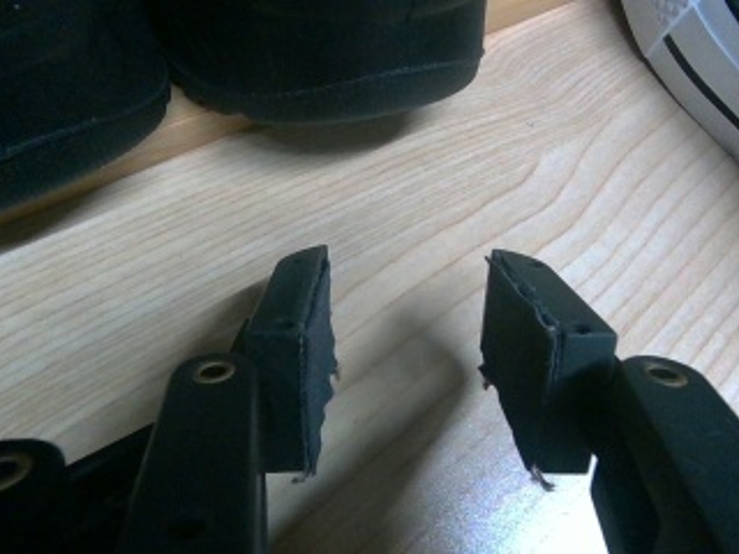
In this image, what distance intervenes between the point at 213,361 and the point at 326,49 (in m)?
0.067

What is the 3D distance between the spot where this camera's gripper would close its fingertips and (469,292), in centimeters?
2.1

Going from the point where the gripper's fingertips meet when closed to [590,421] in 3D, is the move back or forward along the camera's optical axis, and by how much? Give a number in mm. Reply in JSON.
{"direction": "back", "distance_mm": 40}

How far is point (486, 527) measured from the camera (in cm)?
9.9

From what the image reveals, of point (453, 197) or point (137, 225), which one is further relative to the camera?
point (453, 197)

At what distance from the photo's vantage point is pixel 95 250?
0.359 ft

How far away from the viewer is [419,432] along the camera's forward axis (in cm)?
10.5

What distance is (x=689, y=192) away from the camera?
161 millimetres

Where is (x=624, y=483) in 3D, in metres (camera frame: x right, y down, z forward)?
(0.033, 0.027, 0.065)

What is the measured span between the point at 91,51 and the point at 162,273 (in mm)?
46

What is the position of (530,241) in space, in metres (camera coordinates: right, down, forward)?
(0.044, -0.010, 0.137)

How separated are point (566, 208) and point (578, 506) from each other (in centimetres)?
8.1

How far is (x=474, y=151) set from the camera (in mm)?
150

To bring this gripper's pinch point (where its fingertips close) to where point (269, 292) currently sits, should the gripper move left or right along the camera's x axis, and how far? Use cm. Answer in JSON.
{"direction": "left", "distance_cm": 2.4}

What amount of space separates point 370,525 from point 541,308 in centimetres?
5.3

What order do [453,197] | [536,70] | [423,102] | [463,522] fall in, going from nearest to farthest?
[463,522] → [423,102] → [453,197] → [536,70]

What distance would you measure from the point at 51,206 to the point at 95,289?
0.024m

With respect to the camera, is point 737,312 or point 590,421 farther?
point 737,312

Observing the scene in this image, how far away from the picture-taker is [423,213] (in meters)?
0.134

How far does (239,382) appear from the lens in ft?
0.216

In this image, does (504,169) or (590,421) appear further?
(504,169)

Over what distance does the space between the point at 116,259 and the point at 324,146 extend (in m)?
0.061

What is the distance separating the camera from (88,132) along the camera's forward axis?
8.7 centimetres

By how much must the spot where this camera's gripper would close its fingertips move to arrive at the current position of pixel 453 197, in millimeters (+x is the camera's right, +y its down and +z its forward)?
(15, -30, 25)

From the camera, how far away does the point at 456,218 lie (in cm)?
13.5

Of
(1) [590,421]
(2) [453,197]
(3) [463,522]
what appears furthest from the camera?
(2) [453,197]

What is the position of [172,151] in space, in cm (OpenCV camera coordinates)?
(-4.9, -3.2, 12.4)
